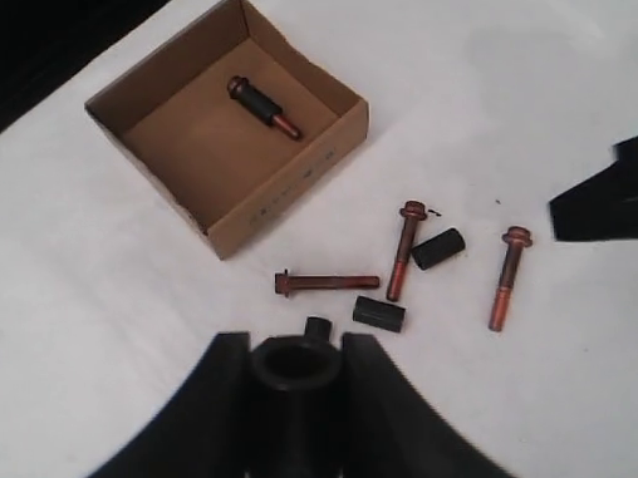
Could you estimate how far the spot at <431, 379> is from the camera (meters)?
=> Approximately 0.426 meters.
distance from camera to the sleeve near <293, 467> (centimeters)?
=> Approximately 10.5 centimeters.
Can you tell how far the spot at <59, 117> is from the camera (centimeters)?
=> Approximately 53.2 centimeters.
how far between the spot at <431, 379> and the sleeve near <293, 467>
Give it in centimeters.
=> Approximately 33.5 centimeters.
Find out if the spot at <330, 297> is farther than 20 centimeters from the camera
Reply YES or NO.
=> YES.
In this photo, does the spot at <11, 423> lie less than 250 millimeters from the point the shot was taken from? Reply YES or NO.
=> NO.
